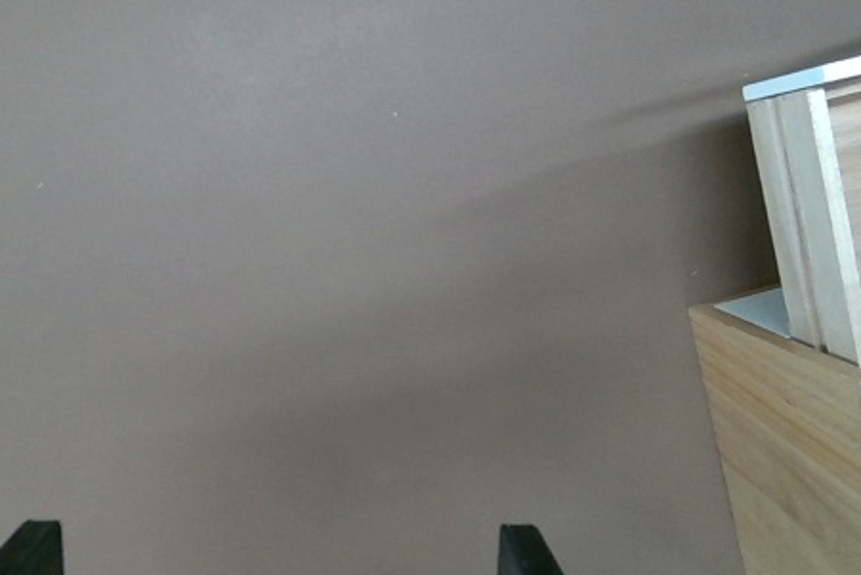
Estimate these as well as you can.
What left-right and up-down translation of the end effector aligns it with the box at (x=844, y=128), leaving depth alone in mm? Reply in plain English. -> 295 mm right and 113 mm up to line up with the box at (x=844, y=128).
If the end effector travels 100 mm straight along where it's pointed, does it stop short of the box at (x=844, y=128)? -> Yep.
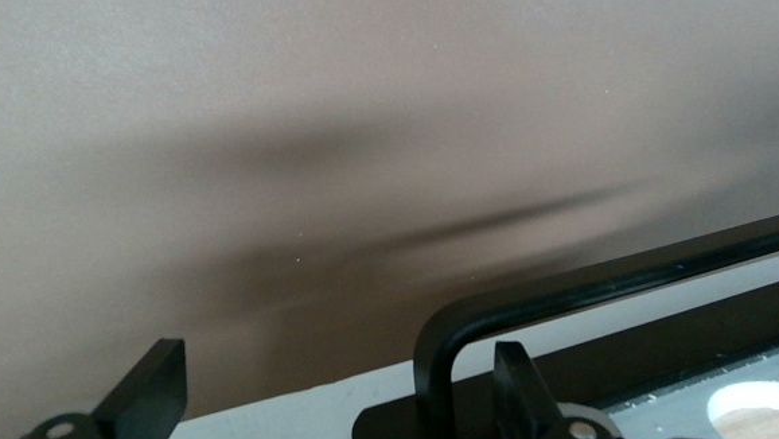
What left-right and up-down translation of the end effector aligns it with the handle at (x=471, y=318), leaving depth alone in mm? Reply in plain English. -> 39 mm right and 17 mm up to line up with the handle at (x=471, y=318).
